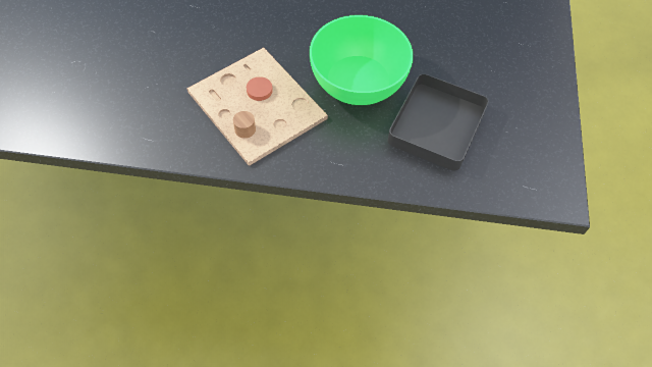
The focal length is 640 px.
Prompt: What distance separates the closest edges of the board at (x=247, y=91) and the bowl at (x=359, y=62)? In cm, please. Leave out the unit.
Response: 3

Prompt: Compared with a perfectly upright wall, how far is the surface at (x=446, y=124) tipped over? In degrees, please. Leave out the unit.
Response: 90

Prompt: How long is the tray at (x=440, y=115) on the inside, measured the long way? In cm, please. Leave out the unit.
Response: 15

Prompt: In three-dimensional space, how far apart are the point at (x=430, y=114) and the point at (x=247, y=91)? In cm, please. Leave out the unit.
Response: 33

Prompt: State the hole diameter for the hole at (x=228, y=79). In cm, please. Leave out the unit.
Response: 3

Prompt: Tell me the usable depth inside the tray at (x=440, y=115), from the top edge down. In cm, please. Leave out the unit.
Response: 3

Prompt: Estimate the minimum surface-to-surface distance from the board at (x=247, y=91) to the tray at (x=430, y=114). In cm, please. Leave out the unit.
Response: 11

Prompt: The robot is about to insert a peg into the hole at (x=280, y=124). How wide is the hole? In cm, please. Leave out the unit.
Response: 2

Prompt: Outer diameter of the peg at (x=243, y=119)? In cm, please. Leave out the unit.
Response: 4

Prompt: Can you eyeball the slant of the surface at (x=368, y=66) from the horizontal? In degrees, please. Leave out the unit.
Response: 0

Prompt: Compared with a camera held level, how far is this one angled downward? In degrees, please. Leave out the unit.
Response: 59

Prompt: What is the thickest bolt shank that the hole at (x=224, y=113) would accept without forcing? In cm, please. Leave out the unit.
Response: 2

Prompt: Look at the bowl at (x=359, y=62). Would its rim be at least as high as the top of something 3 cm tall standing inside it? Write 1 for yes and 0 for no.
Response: 1

